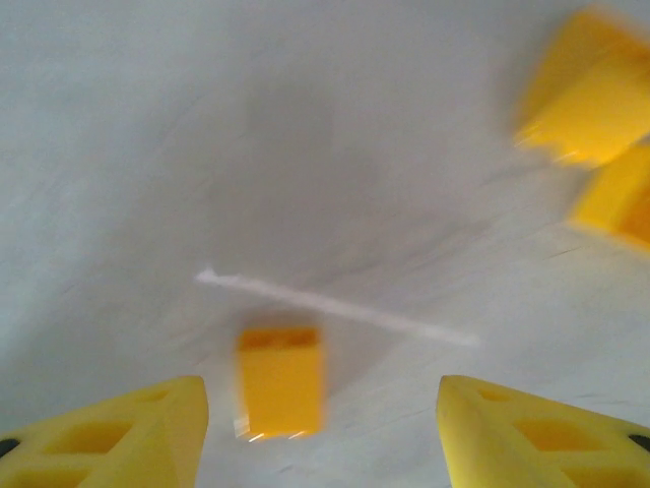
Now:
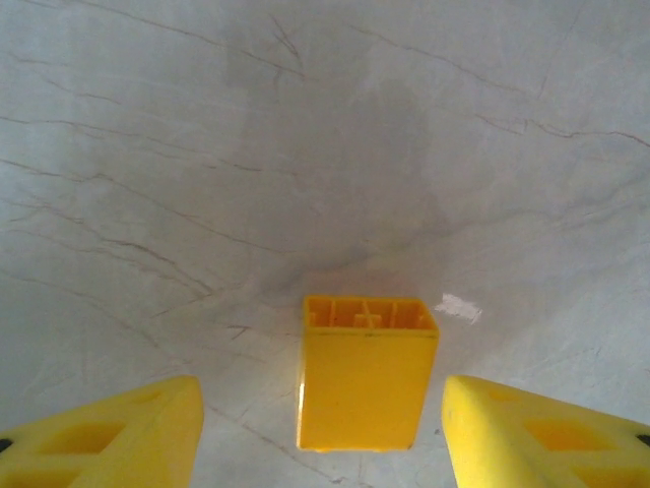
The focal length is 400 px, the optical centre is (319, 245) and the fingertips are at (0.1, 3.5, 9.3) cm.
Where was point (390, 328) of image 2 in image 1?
[295, 345]
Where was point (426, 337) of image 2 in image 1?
[318, 349]
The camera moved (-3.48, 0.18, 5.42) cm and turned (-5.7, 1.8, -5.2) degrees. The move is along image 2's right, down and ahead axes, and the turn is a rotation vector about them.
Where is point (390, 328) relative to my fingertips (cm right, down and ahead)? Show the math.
Same point in image 1: (295, 345)
Lens distortion: small
Without the rotation = (295, 345) rotated by (5.7, -1.8, 5.2) degrees = (276, 301)
Shift in x = 276 - 390 = -114 px
Pixels from centre = 276 - 319 = -43 px
Depth = (focal length · move right - pixels from centre · move ahead) / shift = (400 · (-3.48) - (-43) · 5.42) / (-114) = (-1392 - (-233.06)) / (-114) = -1158.94 / (-114) = 10.2 cm
Right of the camera = (x - centre x) · depth / focal length = (390 - 319) · 10.2 / 400 = 1.8 cm
Down from the camera = (y - centre y) · depth / focal length = (328 - 245) · 10.2 / 400 = 2.1 cm
Offset = (right, down, depth) - fingertips = (1.8, 2.1, 10.2) - (0.1, 3.5, 9.3) = (1.7, -1.4, 0.9) cm
If I closed now, would that point be between the fingertips? maybe
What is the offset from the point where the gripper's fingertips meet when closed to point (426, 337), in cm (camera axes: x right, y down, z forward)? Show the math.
Same point in image 1: (318, 349)
Lens distortion: small
Without the rotation = (318, 349) rotated by (5.7, -1.8, 5.2) degrees = (298, 307)
Shift in x = 298 - 426 = -128 px
Pixels from centre = 298 - 319 = -21 px
Depth = (focal length · move right - pixels from centre · move ahead) / shift = (400 · (-3.48) - (-21) · 5.42) / (-128) = (-1392 - (-113.82)) / (-128) = -1278.18 / (-128) = 10.0 cm
Right of the camera = (x - centre x) · depth / focal length = (426 - 319) · 10.0 / 400 = 2.7 cm
Down from the camera = (y - centre y) · depth / focal length = (337 - 245) · 10.0 / 400 = 2.3 cm
Offset = (right, down, depth) - fingertips = (2.7, 2.3, 10.0) - (0.1, 3.5, 9.3) = (2.6, -1.2, 0.7) cm
If I closed now, would that point be between the fingertips? maybe
